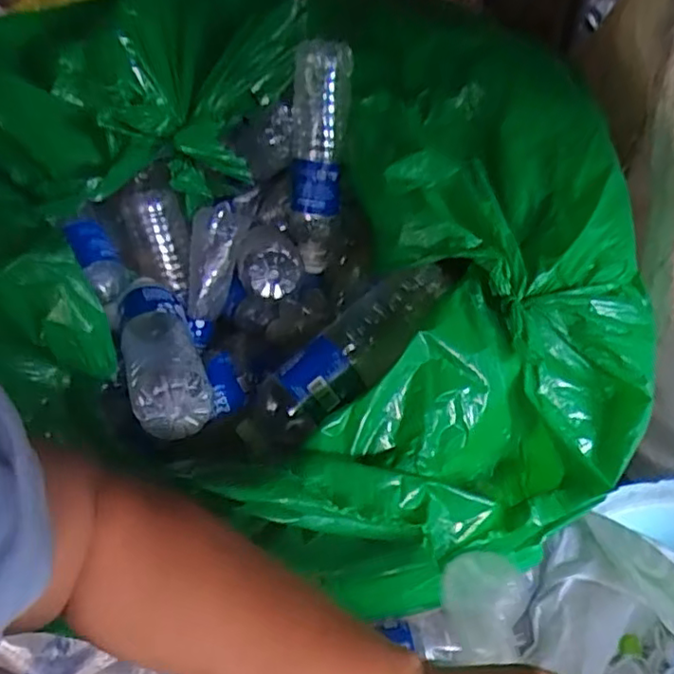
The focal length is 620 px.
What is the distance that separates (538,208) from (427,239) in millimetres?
114

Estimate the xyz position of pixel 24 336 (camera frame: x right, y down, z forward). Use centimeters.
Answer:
(-24.3, -0.1, 49.3)

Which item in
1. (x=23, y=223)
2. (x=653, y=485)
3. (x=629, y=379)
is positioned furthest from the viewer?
(x=653, y=485)

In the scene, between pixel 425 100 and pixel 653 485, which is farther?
pixel 653 485

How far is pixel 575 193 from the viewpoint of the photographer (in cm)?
52.6

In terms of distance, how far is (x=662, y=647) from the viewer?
0.81 m

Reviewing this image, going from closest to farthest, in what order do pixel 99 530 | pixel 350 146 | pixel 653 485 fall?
pixel 99 530, pixel 350 146, pixel 653 485

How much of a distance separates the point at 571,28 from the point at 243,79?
1.18 meters

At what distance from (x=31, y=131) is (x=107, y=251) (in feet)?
0.46

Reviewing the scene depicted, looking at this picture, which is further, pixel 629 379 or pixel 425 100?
pixel 425 100

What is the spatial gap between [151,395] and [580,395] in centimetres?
32.2

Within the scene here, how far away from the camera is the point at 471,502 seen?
41.6 cm

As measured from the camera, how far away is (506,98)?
1.933ft

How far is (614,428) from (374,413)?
0.631 ft

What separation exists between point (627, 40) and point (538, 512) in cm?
50.4

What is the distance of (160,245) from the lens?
690 mm

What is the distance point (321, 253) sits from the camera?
652 mm

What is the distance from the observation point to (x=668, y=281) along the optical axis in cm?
65.0

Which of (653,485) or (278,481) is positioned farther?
(653,485)

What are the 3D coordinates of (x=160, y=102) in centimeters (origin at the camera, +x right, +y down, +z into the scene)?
(-17.2, -22.9, 62.0)

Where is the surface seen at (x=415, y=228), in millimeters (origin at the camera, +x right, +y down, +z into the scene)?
(64, -87, 505)

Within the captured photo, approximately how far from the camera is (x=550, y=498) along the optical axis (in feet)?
1.41

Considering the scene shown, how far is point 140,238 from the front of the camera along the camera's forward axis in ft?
2.29
